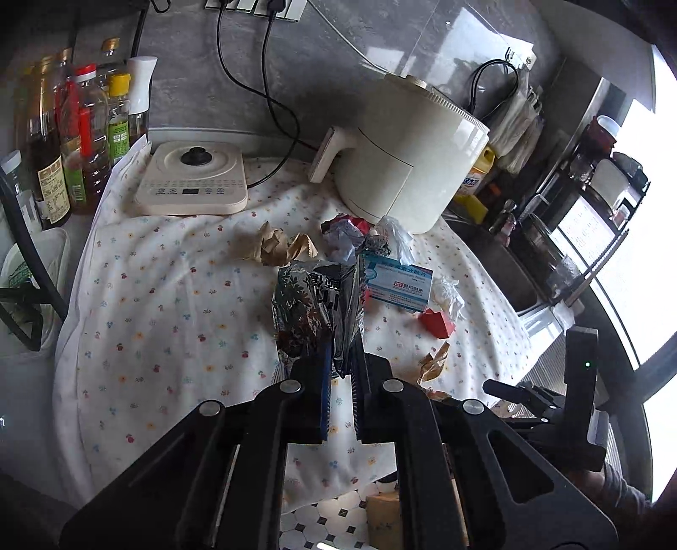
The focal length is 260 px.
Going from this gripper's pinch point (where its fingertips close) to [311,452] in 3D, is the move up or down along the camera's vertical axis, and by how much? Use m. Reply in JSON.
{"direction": "down", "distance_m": 0.118}

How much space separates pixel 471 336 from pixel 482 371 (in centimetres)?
6.0

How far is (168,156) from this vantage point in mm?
347

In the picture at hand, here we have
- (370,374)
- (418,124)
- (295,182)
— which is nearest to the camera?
(370,374)

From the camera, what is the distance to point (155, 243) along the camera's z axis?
0.839 ft

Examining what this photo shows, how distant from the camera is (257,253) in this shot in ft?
0.912

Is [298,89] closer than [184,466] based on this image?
No

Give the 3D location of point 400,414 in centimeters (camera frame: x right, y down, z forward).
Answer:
(1.8, 4.1, 6.5)

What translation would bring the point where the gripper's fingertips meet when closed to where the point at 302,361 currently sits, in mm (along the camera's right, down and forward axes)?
(-13, -1, -37)

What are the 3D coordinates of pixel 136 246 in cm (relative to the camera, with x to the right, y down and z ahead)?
(-23.8, -2.9, 24.0)

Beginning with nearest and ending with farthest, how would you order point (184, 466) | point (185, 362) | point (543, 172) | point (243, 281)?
point (184, 466), point (185, 362), point (243, 281), point (543, 172)

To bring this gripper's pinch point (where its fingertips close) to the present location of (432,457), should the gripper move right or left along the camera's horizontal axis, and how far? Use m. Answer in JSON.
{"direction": "right", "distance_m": 0.022}

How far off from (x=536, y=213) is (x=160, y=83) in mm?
1171

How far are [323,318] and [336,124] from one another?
526 mm

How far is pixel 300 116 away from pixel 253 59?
0.165m

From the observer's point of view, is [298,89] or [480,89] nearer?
[298,89]

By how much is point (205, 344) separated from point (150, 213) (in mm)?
196

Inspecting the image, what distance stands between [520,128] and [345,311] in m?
0.834

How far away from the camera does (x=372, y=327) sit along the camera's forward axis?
299 millimetres

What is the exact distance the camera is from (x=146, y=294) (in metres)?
0.218

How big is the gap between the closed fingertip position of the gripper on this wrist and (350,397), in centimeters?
13.4

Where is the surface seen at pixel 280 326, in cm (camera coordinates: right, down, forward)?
(-3.0, 2.9, 13.0)

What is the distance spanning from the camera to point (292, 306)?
12.6 cm

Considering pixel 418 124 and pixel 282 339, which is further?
pixel 418 124

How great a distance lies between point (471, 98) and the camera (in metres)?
0.514

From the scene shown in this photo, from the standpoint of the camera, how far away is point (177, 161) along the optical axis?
34.6cm

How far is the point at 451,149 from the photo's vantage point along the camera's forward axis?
13.68 inches
